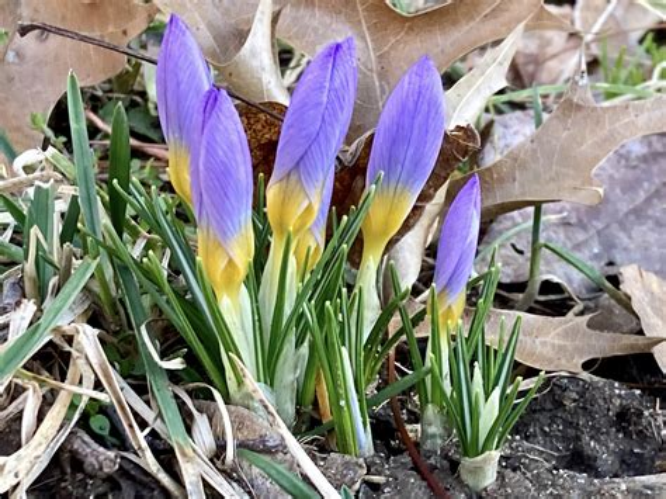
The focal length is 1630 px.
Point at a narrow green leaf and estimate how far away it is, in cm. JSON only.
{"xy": [83, 159], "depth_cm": 30.6}
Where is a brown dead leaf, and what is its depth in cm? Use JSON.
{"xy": [548, 339], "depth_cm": 34.9}
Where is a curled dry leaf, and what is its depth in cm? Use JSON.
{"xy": [457, 114], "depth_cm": 37.0}
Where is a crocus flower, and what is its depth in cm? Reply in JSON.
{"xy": [224, 196], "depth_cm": 27.5}
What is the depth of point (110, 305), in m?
0.306
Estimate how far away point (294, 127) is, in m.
0.276
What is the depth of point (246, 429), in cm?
28.9
